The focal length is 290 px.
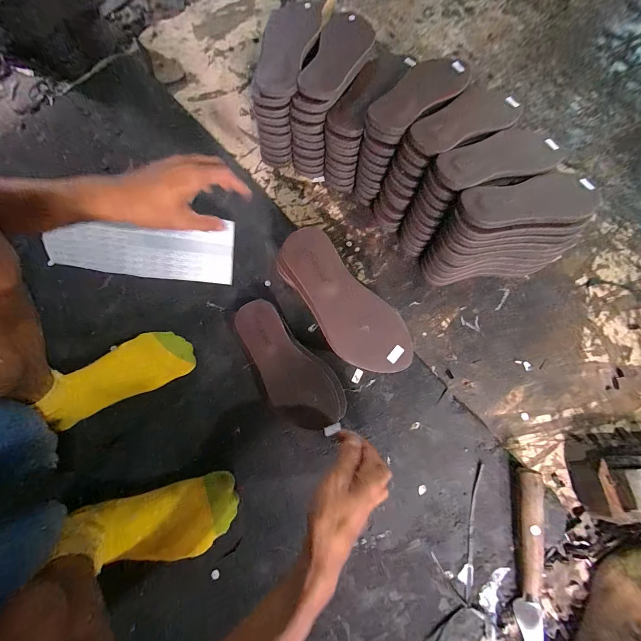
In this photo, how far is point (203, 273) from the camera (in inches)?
20.70

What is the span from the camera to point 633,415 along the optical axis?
0.486m

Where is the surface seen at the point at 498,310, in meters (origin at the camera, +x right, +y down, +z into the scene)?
(0.329, -0.018, 0.535)

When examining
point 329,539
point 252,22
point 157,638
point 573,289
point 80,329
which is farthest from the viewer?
point 252,22

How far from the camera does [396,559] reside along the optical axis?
16.31 inches

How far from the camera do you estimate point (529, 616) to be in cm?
39.3

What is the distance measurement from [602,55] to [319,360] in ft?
3.498

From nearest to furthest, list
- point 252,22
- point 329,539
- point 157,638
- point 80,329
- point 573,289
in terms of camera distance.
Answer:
point 329,539
point 157,638
point 80,329
point 573,289
point 252,22

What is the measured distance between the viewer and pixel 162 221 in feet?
1.111

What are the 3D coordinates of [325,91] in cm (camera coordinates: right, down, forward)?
(0.8, -38.5, 48.5)

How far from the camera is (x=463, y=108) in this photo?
19.03 inches

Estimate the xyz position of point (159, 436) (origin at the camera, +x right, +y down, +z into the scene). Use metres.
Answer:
(-0.249, 0.179, 0.446)

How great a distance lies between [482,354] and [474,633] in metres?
0.392

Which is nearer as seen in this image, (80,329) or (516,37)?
(80,329)

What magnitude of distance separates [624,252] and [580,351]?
0.240 metres

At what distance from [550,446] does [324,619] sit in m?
0.430

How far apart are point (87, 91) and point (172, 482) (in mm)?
890

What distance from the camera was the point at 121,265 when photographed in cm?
48.9

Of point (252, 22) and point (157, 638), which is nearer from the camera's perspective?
point (157, 638)

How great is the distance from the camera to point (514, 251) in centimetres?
47.2

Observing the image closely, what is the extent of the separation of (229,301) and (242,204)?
0.218 metres

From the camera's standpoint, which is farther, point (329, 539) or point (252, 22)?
point (252, 22)

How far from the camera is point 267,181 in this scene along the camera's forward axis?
614 millimetres
